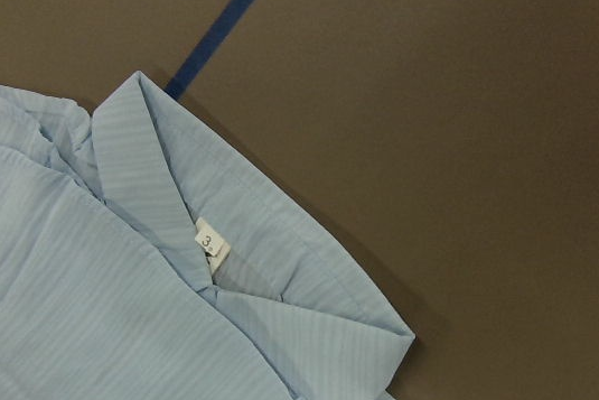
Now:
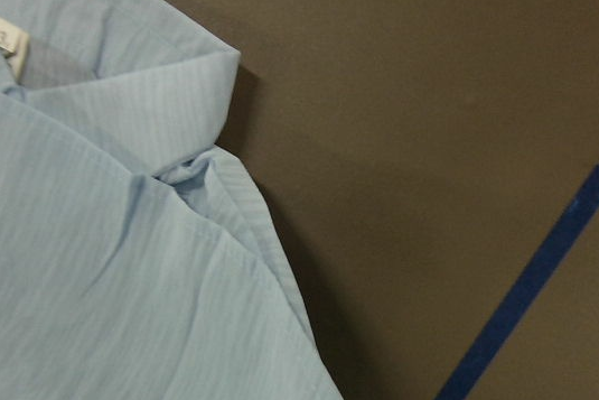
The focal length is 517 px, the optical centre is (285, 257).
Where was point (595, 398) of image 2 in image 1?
out of view
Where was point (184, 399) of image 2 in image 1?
out of view
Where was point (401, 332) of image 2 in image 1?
out of view
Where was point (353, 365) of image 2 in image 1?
out of view
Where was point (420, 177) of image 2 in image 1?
out of view
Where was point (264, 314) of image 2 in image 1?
out of view
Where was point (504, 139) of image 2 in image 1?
out of view
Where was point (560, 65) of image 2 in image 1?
out of view
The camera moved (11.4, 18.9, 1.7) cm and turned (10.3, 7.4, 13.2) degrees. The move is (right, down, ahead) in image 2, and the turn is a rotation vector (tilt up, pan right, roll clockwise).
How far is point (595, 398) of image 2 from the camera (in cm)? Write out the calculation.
Same point in image 1: out of view, so can't triangulate
Estimated depth ≈ 20.6 cm
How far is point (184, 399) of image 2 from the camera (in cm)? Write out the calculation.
Same point in image 1: out of view, so can't triangulate
Estimated depth ≈ 22.1 cm
